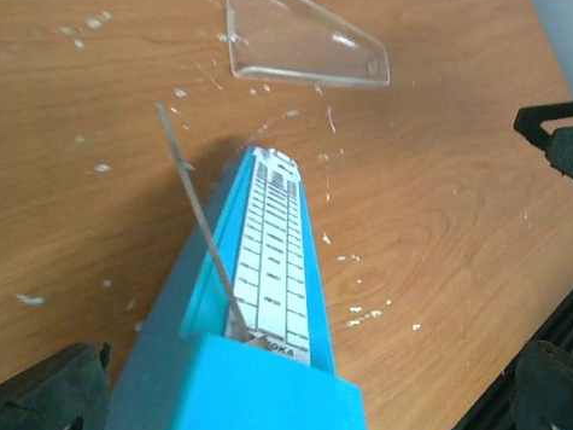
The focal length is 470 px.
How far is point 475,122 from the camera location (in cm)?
45.4

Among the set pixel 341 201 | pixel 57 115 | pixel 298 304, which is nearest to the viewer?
pixel 298 304

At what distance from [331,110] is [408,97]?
0.309 ft

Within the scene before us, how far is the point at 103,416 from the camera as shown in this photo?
9.7 cm

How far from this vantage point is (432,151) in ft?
1.333

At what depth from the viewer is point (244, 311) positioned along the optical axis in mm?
198

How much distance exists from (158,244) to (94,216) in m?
0.036

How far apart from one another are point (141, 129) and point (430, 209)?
238mm

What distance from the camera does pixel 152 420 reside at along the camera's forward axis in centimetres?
15.6

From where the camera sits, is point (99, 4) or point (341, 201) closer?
point (99, 4)

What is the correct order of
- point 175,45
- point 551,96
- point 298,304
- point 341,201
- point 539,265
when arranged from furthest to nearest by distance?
1. point 551,96
2. point 539,265
3. point 341,201
4. point 175,45
5. point 298,304

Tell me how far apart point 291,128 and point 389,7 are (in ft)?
0.596

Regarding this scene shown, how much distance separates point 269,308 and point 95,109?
0.472 ft

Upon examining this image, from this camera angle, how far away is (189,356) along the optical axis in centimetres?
15.9

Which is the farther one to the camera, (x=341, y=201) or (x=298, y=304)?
(x=341, y=201)

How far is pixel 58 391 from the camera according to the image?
0.263 feet

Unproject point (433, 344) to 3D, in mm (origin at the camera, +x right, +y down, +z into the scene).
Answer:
(111, 98, 355)

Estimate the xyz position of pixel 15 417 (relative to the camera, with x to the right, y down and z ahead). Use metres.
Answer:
(-0.039, 0.029, 0.070)

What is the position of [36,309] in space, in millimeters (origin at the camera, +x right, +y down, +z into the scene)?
(-114, 43, 220)

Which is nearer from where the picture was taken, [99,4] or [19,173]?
[19,173]

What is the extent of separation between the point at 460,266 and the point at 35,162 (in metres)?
0.320

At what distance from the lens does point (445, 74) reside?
0.445 m

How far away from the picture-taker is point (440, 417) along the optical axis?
344 mm
